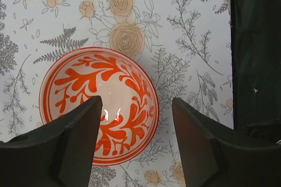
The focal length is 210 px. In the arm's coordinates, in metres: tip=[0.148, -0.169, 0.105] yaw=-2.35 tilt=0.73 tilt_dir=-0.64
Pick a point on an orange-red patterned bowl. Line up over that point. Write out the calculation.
Orange-red patterned bowl: pixel (117, 106)
Where the gripper would land: (143, 87)
Error right in the image ~ -0.031 m
Error up in the image ~ -0.028 m
Image right, in the arm's axes = (cos(yaw), sin(yaw)) = (cos(-2.35), sin(-2.35)) = (-0.703, -0.711)
Image up, in the arm's axes = (-sin(yaw), cos(yaw)) = (0.711, -0.703)
Move = error right * image right + error up * image up = -0.031 * (-0.703, -0.711) + (-0.028) * (0.711, -0.703) = (0.002, 0.042) m
New position = tip + move = (0.148, -0.169) + (0.002, 0.042) = (0.150, -0.127) m
Length of the move = sqrt(0.002**2 + 0.042**2) = 0.042 m
Lined up before moving (within 0.02 m)? 0.042 >= 0.02, so no
